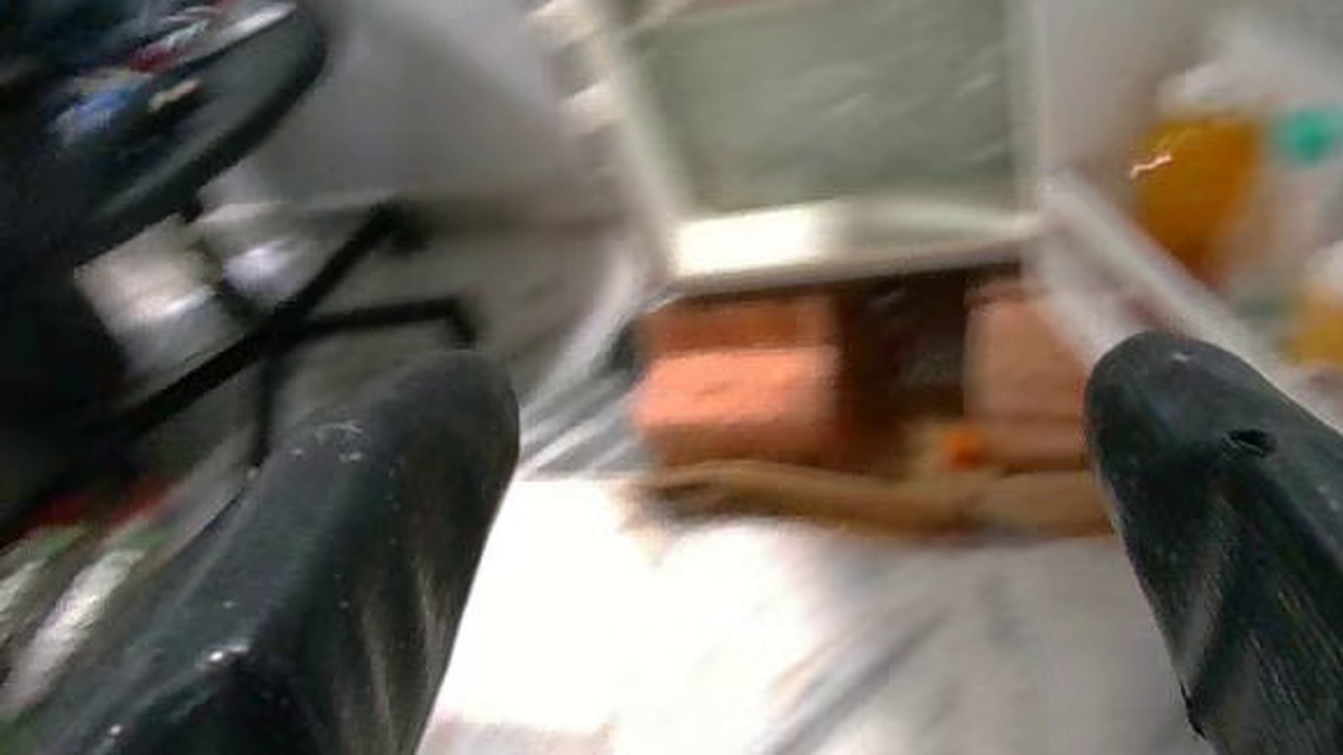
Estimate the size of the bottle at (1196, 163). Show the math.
Physical size ≈ 11.1 cm
Edge pixels: (1164, 246), (1231, 73)
Size in the image = sqrt((1231 - 1164)^2 + (246 - 73)^2) = 186 px
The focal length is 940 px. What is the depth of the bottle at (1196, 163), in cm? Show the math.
Distance = focal length * physical size / size in the image = 940 * 11.1 / 186 = 56.1 cm
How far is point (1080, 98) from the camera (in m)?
0.589
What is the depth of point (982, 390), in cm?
83.8
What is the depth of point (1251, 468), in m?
0.069
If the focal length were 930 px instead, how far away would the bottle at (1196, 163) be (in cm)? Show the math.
Distance = focal length * physical size / size in the image = 930 * 11.1 / 186 = 55.5 cm
